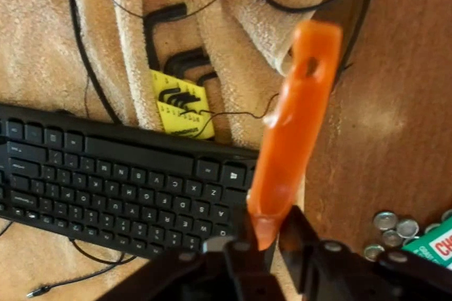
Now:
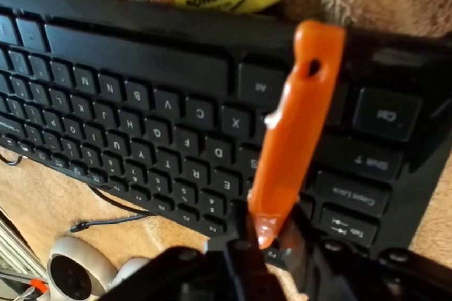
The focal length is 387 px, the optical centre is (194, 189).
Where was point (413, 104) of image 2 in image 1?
hidden
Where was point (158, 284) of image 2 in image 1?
on the gripper
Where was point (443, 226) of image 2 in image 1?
hidden
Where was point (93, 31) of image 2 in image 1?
[118, 142]
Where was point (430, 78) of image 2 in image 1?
hidden
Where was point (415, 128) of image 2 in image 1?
hidden
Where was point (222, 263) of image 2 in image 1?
on the gripper
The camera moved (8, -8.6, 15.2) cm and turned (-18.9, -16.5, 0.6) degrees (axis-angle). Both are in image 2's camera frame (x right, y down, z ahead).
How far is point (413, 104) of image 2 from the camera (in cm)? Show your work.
Same point in image 1: hidden, so can't triangulate
Depth ≈ 12.6 cm
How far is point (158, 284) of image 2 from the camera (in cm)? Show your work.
Same point in image 1: it moves with the camera, so can't triangulate
Depth ≈ 10.6 cm
